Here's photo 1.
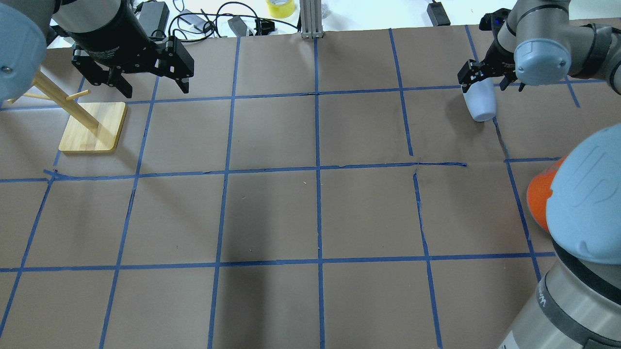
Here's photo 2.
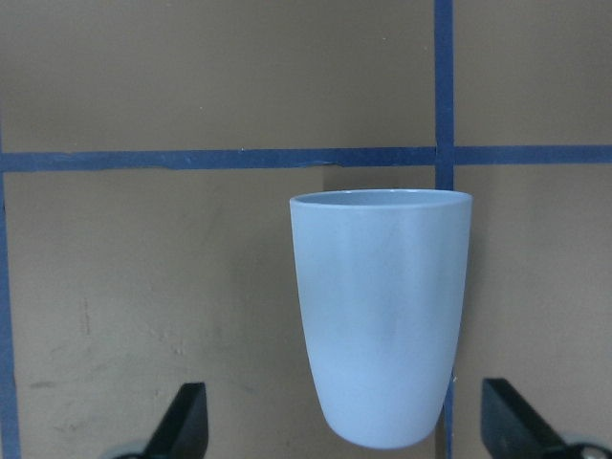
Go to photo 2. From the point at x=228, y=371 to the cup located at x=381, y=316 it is 10.4 centimeters.
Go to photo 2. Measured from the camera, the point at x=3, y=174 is 22.6 centimeters away.
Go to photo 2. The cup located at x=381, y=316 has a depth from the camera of 17.4 centimeters.
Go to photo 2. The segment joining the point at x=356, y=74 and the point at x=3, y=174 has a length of 18.8 centimeters.
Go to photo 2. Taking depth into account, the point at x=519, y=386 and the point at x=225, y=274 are 17.1 centimeters apart.
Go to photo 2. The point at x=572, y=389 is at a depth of 24.3 centimeters.
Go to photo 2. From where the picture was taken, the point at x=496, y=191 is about 23.4 centimeters away.
